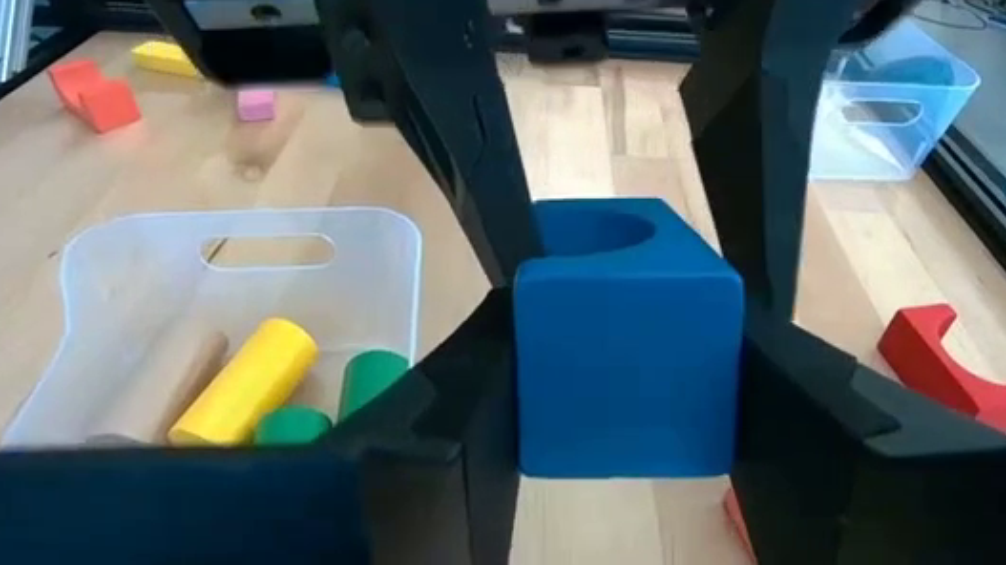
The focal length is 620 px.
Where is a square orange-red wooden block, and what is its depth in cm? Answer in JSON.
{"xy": [96, 96], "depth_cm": 44.1}
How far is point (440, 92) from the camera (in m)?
0.112
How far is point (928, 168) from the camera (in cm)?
46.4
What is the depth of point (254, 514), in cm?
3.6
